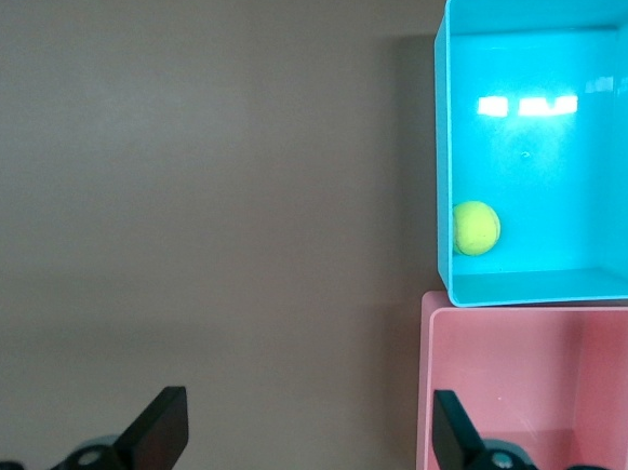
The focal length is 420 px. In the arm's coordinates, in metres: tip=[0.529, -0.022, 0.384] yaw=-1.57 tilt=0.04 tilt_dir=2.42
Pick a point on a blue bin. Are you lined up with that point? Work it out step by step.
Blue bin: at (555, 286)
Where the gripper would land: (336, 250)
Error right in the picture ≈ 0.258 m
Error up in the picture ≈ -0.037 m
Picture right, in the arm's axes = (cos(yaw), sin(yaw)) = (cos(-1.57), sin(-1.57)) = (0.001, -1.000)
Picture up, in the arm's axes = (-sin(yaw), cos(yaw)) = (1.000, 0.001)
Move = error right * picture right + error up * picture up = 0.258 * (0.001, -1.000) + (-0.037) * (1.000, 0.001) = (-0.037, -0.258) m
Target = tip + move = (0.529, -0.022) + (-0.037, -0.258) = (0.492, -0.280) m
Length of the move = sqrt((-0.037)^2 + (-0.258)^2) = 0.261 m
Lined up (within 0.02 m)? 0.261 >= 0.02, so no
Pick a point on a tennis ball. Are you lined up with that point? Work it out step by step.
Tennis ball: at (476, 227)
Where the gripper would land: (336, 250)
Error right in the picture ≈ 0.163 m
Error up in the picture ≈ 0.034 m
Picture right, in the arm's axes = (cos(yaw), sin(yaw)) = (cos(-1.57), sin(-1.57)) = (0.001, -1.000)
Picture up, in the arm's axes = (-sin(yaw), cos(yaw)) = (1.000, 0.001)
Move = error right * picture right + error up * picture up = 0.163 * (0.001, -1.000) + 0.034 * (1.000, 0.001) = (0.034, -0.163) m
Target = tip + move = (0.529, -0.022) + (0.034, -0.163) = (0.563, -0.185) m
Length of the move = sqrt(0.034^2 + (-0.163)^2) = 0.167 m
Lined up (within 0.02 m)? 0.167 >= 0.02, so no
